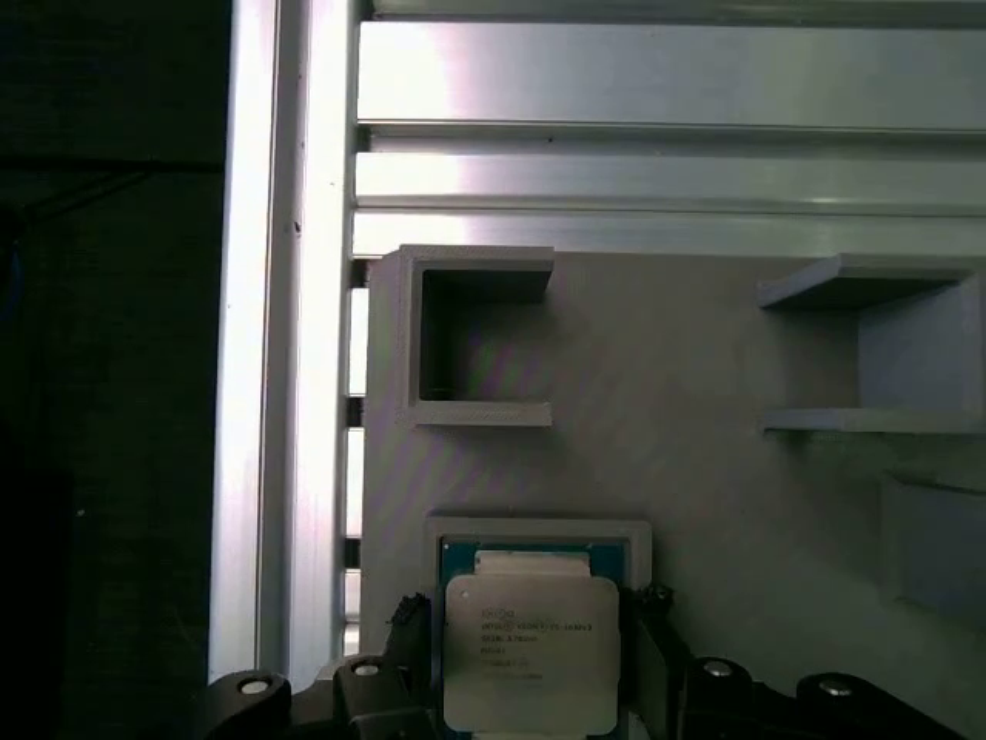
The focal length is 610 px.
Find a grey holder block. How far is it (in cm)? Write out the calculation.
Pixel: (915, 309)
Endpoints: (871, 256), (871, 430)
Size in the image = 430 − 256 = 174 px
Actual size ≈ 3.7 cm
Depth = focal length × actual size ÷ size in the image = 610 × 3.7 ÷ 174 = 13.0 cm
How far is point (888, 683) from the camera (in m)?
0.164
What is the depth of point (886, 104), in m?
0.177
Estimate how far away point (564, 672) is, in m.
0.145
